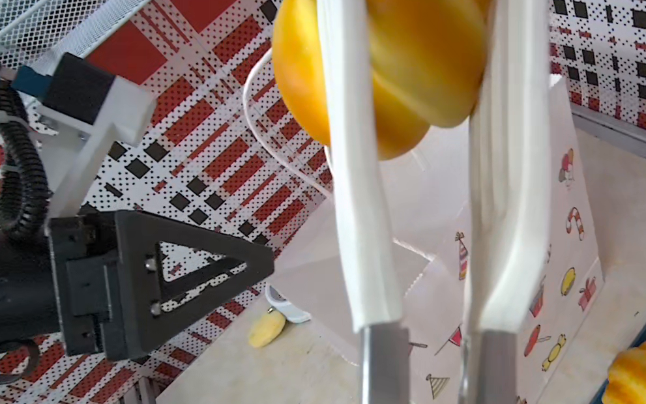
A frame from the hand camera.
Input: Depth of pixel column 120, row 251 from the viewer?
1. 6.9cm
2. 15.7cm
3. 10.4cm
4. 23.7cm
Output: 4
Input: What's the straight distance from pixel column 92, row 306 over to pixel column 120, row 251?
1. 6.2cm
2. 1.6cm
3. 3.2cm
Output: 3
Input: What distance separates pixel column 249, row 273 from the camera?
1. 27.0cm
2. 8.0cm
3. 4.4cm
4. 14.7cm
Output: 1
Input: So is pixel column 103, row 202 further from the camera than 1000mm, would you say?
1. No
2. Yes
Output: 1
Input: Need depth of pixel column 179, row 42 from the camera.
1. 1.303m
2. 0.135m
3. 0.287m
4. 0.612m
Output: 4
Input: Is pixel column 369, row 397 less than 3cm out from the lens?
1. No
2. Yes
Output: 1
